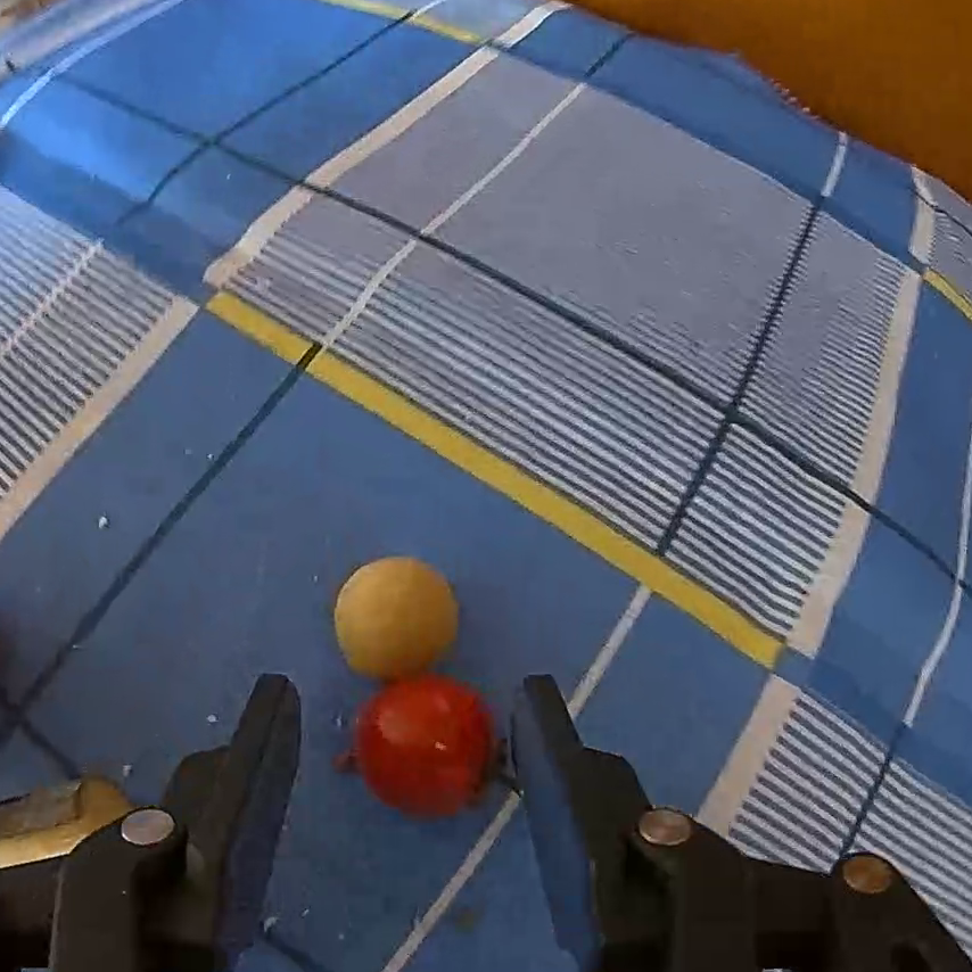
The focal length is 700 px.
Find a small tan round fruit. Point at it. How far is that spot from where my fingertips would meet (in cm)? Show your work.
Where the fingertips would meet: pixel (408, 699), depth ≈ 12.9 cm
Small tan round fruit: pixel (396, 608), depth ≈ 12.9 cm
Ahead = object depth − fingertip depth = 12.9 − 12.9 = 0.0 cm
Right of the fingertips ≈ -0.2 cm
Down from the fingertips ≈ -1.8 cm
Distance = √(ahead² + right² + down²) = √(0.0² + (-0.2)² + (-1.8)²) = 1.8 cm
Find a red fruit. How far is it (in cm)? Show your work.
Location: (421, 732)
Edges: (354, 745), (493, 745)
Apparent span = 493 − 354 = 139 px
Real span ≈ 2.5 cm
Distance from the camera = focal length × real span / apparent span = 700 × 2.5 / 139 = 12.6 cm
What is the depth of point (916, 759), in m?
0.127
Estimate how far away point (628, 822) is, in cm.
7.9
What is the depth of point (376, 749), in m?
0.119
